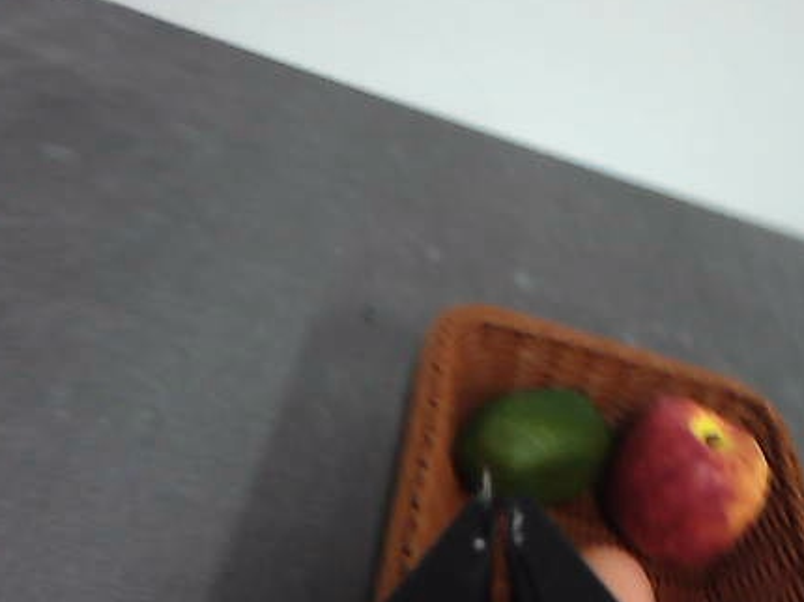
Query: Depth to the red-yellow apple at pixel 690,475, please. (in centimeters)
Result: About 38 cm.
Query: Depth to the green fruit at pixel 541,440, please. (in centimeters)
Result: About 38 cm.
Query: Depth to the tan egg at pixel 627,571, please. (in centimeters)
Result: About 36 cm.
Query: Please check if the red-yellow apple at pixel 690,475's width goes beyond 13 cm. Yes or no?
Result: No.
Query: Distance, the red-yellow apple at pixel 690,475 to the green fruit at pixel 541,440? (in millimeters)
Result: About 68 mm.
